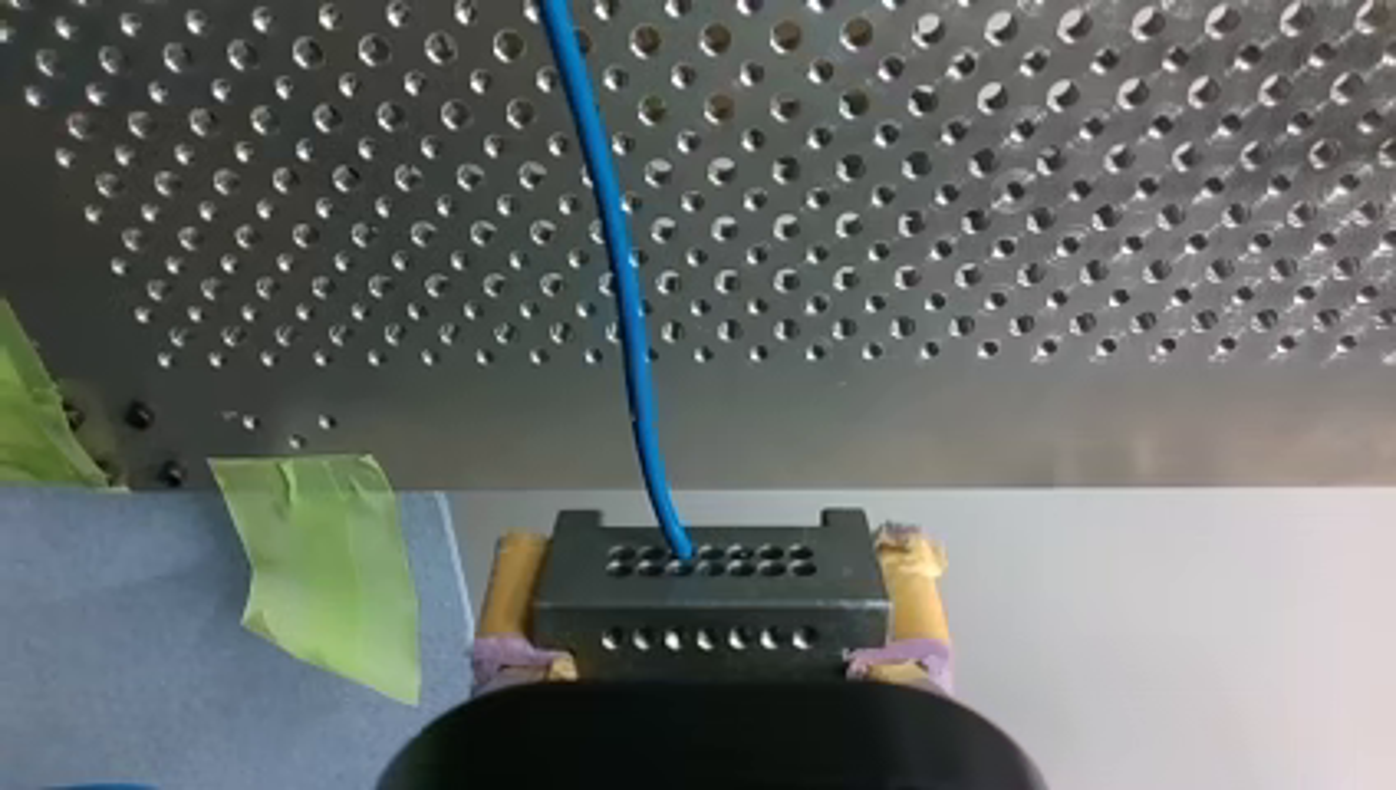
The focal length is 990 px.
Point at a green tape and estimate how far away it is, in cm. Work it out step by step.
Location: (330, 597)
Edges: (298, 458), (344, 677)
Apparent span = sqrt((344 - 298)^2 + (677 - 458)^2) = 224 px
Actual span: about 9.6 cm
Depth = focal length * actual span / apparent span = 990 * 9.6 / 224 = 42.4 cm
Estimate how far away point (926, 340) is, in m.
0.346
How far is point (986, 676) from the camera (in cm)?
48.1
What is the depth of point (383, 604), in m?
0.424
